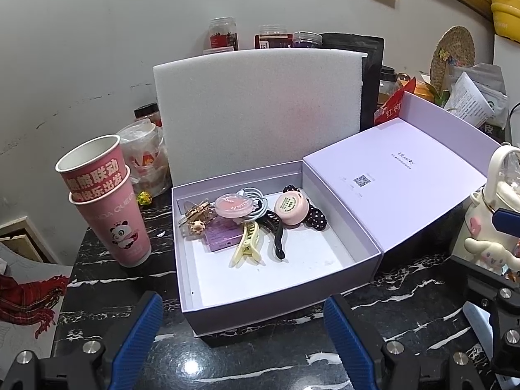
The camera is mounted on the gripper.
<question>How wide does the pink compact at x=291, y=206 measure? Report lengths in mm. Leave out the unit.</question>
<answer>46</answer>
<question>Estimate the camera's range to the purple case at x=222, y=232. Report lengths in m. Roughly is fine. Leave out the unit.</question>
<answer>0.35</answer>
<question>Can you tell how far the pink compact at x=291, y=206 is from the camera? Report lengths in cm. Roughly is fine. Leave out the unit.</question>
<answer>35</answer>
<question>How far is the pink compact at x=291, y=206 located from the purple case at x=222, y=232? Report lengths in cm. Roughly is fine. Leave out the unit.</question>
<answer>10</answer>
